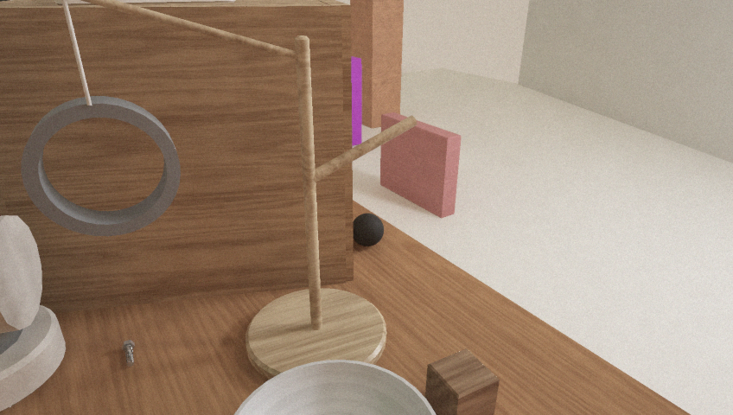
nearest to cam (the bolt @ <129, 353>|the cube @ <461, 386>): The cube
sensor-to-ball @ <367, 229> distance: 23.7 inches
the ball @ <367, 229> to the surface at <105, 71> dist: 12.8 inches
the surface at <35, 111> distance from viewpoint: 16.4 inches
